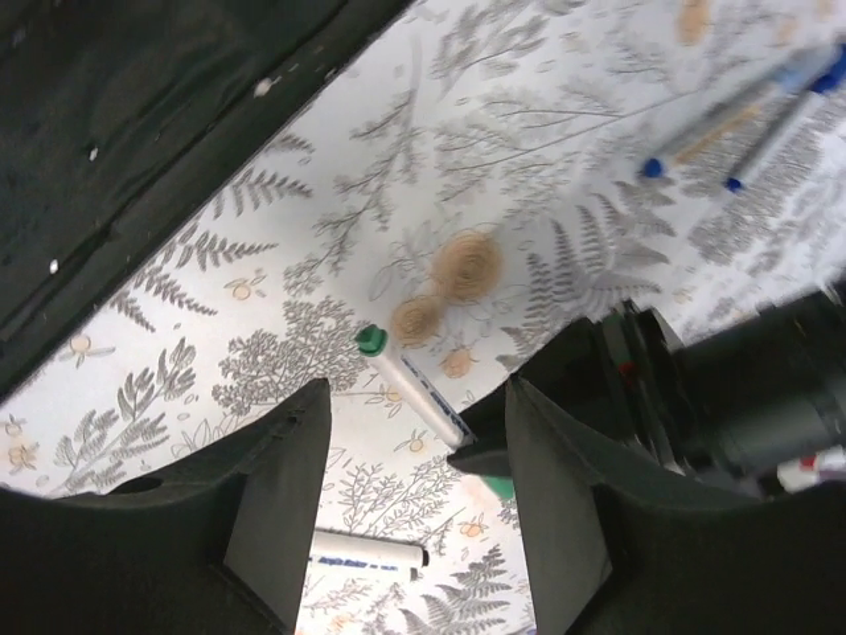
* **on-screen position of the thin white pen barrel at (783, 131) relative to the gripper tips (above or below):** above
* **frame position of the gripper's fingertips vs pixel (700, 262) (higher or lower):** lower
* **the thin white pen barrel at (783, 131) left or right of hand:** right
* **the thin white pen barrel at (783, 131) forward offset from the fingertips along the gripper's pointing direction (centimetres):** 21
